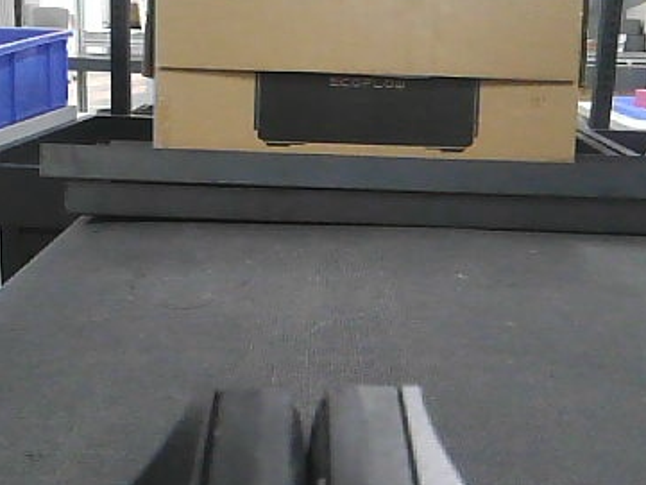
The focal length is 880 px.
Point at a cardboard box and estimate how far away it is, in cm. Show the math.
Position in the image: (305, 54)
Edge pixels: (157, 48), (581, 61)
Apparent size = sqrt((581 - 157)^2 + (61 - 48)^2) = 424 px
Physical size: about 44.9 cm
Depth = focal length * physical size / apparent size = 880 * 44.9 / 424 = 93.2 cm
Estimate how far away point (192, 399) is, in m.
0.54
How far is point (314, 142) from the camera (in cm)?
94.9
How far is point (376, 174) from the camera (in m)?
0.93
